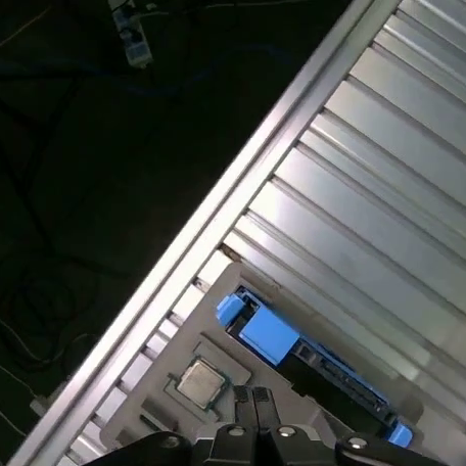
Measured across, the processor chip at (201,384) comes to 3.5 cm.
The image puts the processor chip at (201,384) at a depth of 35.1 cm.
